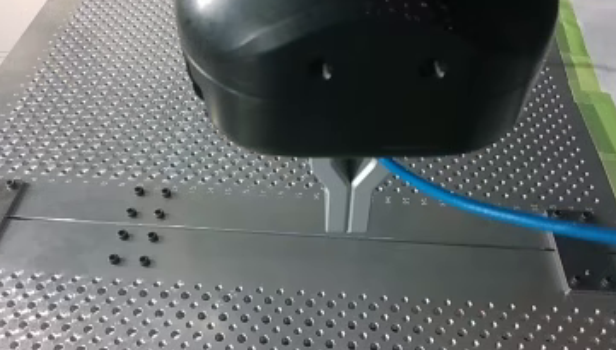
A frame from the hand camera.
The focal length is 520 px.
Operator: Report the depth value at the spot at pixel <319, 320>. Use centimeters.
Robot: It's about 47.4 cm away.
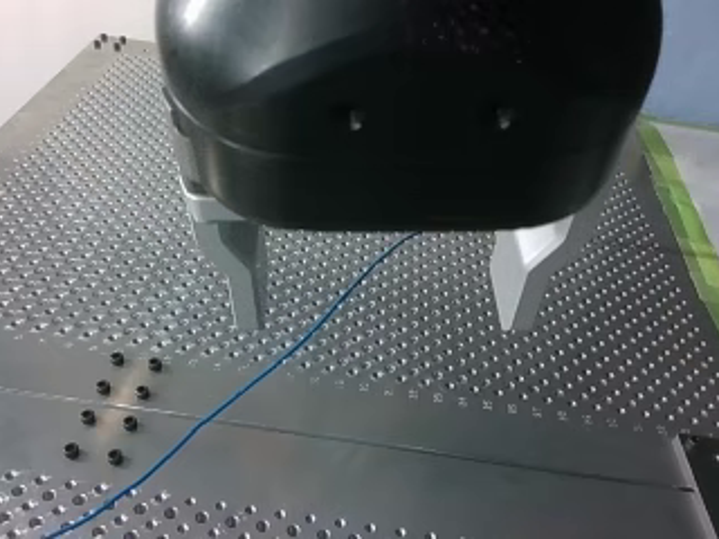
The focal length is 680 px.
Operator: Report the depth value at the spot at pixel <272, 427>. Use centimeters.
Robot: It's about 50.0 cm away.
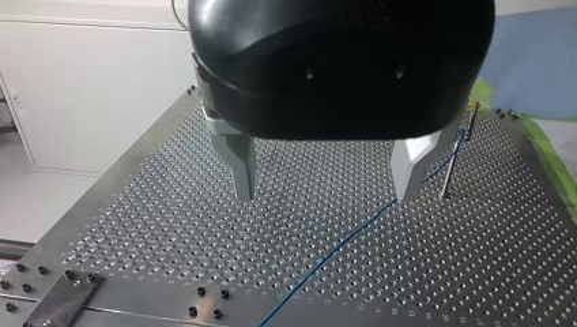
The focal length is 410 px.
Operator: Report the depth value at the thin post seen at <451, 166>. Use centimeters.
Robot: It's about 67.5 cm away.
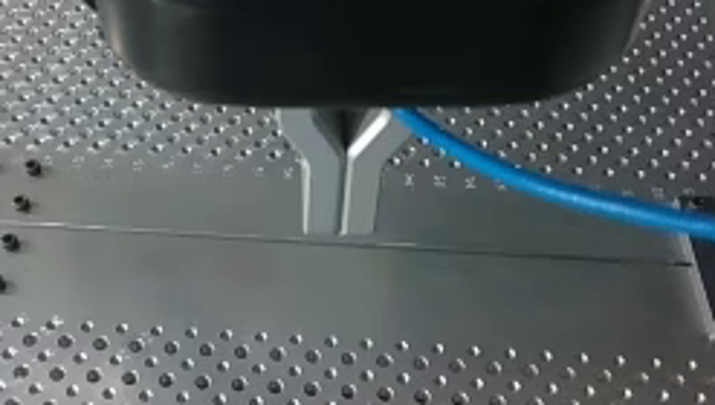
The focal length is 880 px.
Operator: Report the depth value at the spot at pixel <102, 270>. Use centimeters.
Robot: It's about 51.4 cm away.
